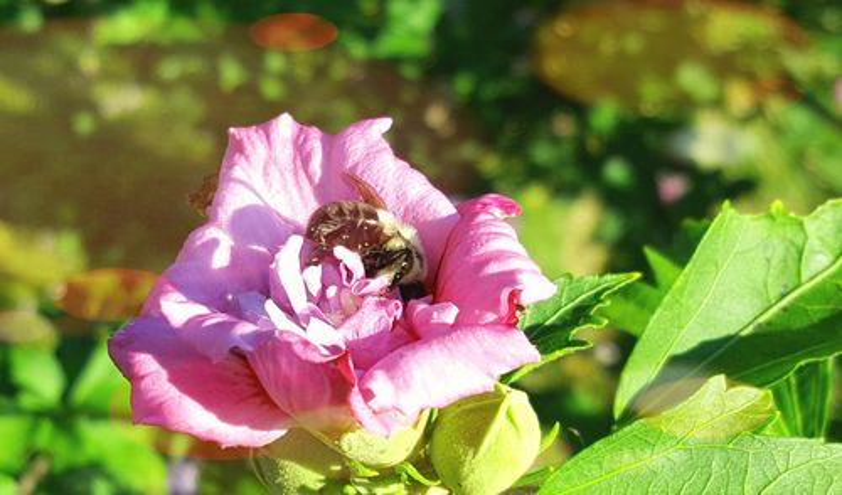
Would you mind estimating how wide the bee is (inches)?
0.3 inches
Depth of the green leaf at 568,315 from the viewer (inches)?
13.0 inches
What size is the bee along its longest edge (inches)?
0.7 inches
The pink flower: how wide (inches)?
2.4 inches
